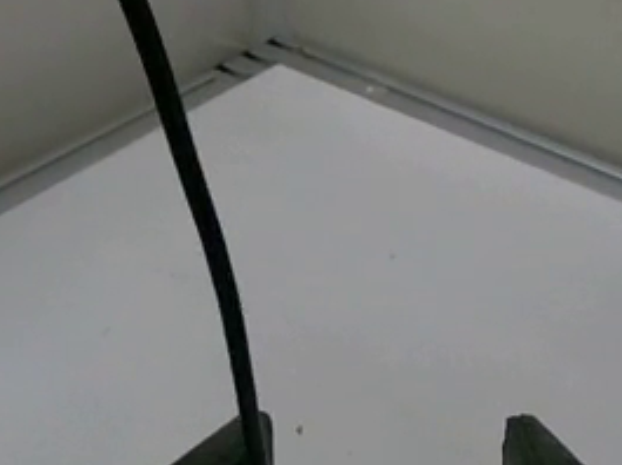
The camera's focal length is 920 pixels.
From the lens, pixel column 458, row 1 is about 678 millimeters away.
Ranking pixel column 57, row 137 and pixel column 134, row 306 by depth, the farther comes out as pixel column 57, row 137.
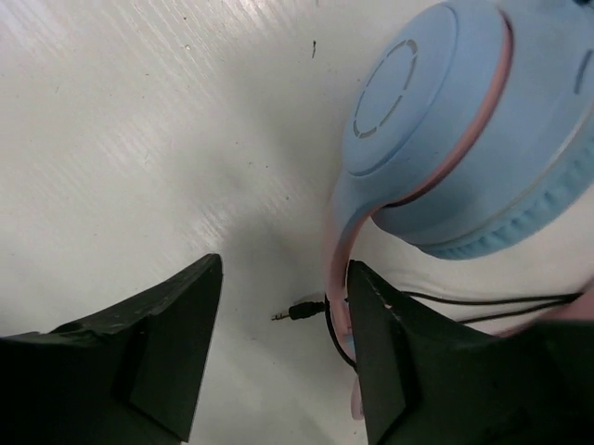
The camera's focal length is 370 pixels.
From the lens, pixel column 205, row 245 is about 191 millimeters away.
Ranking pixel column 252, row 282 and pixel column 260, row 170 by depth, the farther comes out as pixel column 252, row 282.
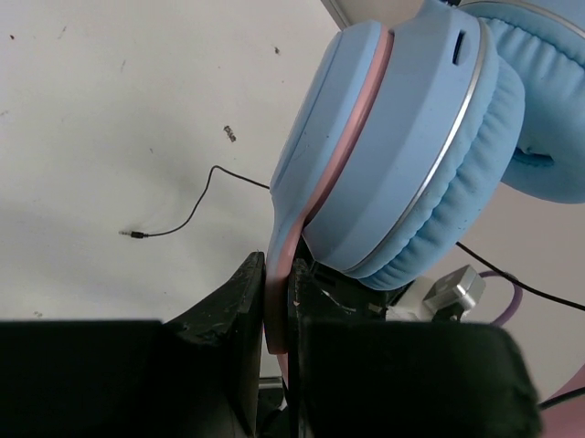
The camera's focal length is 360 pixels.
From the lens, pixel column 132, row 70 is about 420 millimeters away.
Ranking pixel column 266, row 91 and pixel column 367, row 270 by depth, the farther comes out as pixel column 266, row 91.
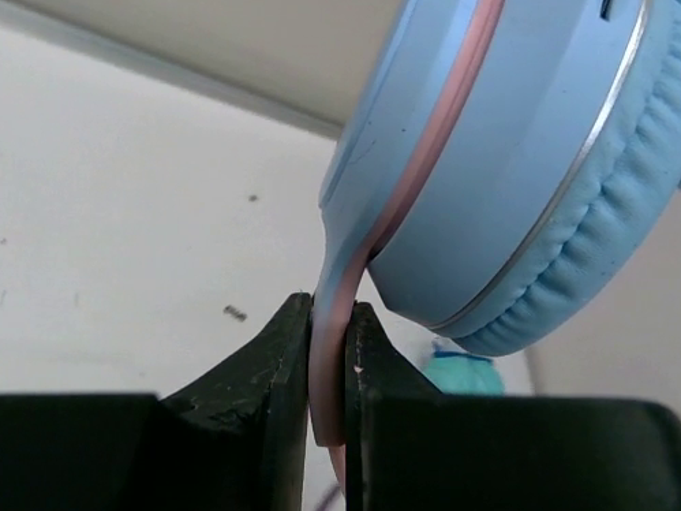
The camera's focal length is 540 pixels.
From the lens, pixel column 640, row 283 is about 807 millimeters away.
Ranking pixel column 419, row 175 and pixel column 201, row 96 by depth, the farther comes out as pixel column 201, row 96.
